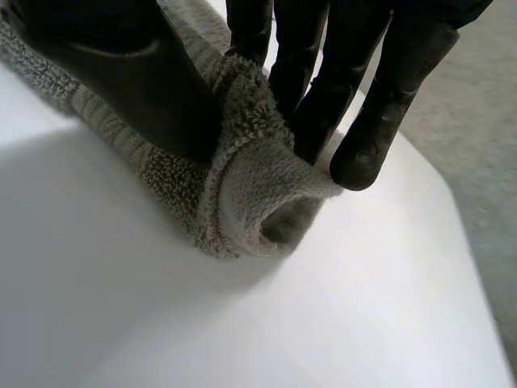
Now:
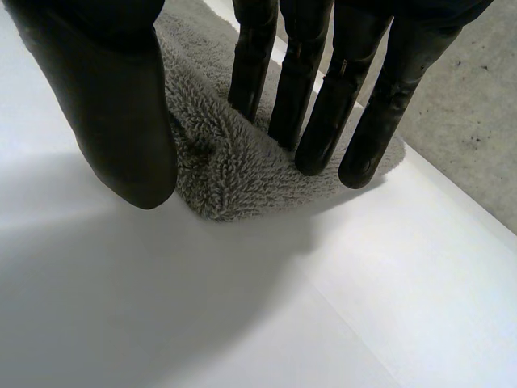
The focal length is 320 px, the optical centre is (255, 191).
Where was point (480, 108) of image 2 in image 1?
out of view
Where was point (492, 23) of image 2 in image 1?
out of view
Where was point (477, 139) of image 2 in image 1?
out of view
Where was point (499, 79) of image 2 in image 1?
out of view
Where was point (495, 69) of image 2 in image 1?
out of view
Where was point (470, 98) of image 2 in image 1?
out of view
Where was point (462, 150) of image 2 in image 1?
out of view
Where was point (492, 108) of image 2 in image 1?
out of view
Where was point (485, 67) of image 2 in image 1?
out of view
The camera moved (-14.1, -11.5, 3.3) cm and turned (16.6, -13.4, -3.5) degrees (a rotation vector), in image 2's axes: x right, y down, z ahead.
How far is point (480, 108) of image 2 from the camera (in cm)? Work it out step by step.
Match in image 1: out of view, so can't triangulate
Depth by eye ≈ 53.0 cm
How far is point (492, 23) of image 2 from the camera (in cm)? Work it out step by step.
Match in image 1: out of view, so can't triangulate
Depth by eye ≈ 50.5 cm
